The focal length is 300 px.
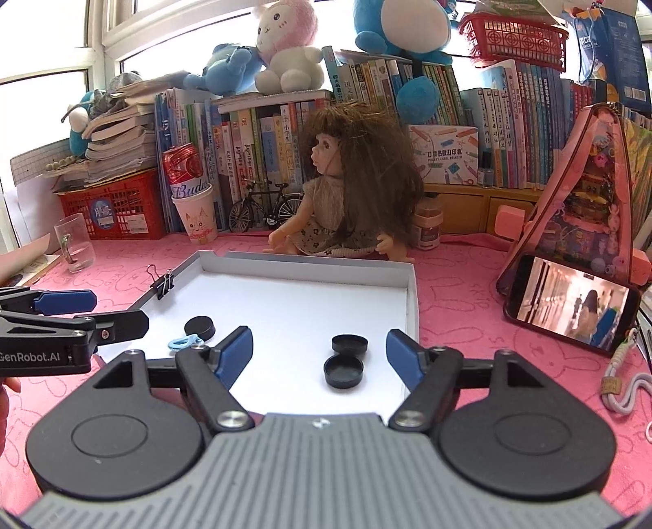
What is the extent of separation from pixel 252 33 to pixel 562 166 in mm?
692

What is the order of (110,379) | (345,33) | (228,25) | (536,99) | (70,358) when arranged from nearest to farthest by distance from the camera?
(110,379), (70,358), (536,99), (345,33), (228,25)

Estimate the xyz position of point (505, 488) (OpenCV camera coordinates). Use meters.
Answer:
(0.030, 0.038, 0.032)

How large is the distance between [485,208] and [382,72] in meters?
0.30

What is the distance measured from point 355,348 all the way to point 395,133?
0.857ft

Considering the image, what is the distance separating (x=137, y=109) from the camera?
18.07 inches

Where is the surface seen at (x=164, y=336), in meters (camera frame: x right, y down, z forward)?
(-0.176, 0.086, 0.299)

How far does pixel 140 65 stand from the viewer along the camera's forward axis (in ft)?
2.14

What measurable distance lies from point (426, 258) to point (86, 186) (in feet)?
2.40

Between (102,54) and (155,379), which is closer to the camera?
(155,379)

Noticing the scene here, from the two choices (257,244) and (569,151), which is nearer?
(569,151)

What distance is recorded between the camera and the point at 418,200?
1.299ft

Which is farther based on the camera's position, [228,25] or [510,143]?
[228,25]

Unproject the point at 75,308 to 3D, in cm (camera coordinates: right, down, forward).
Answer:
(-20.4, 4.0, 18.7)

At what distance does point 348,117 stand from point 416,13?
11.20 inches

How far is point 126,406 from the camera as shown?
0.05m

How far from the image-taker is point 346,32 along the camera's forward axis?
491mm

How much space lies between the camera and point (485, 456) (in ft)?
0.13

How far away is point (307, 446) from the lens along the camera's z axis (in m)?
0.05

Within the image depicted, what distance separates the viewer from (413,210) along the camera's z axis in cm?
42.0

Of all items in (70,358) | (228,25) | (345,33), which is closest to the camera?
(70,358)

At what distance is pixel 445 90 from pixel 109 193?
2.365ft

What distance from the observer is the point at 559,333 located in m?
0.25
